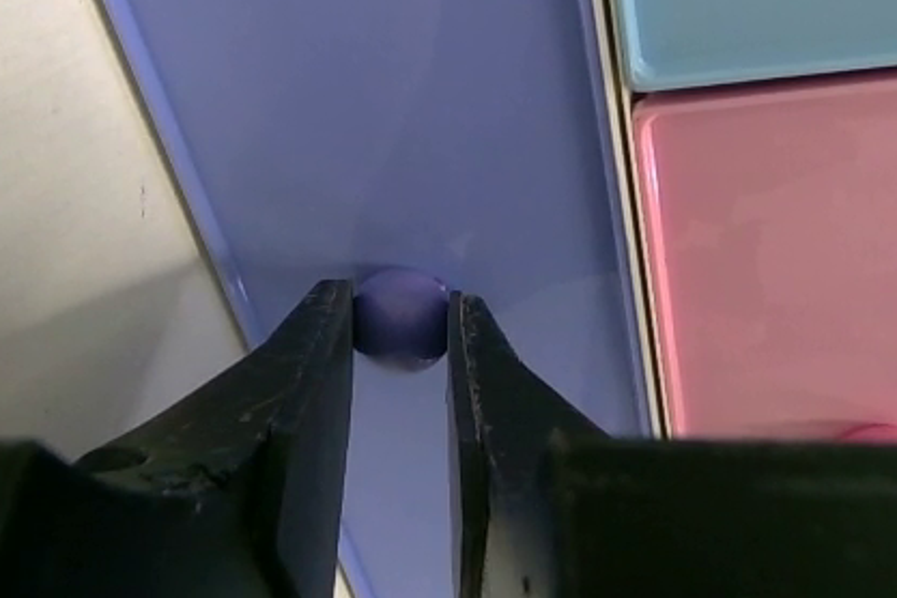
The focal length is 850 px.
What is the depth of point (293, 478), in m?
0.077
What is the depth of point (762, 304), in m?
0.136
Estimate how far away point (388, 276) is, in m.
0.142
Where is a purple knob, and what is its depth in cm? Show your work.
Position in the image: (401, 304)
Edge pixels: (401, 269), (401, 368)
Span in the image = 368 - 269 = 99 px
Physical span ≈ 1.7 cm
Distance = focal length * physical span / span in the image = 850 * 1.7 / 99 = 14.6 cm
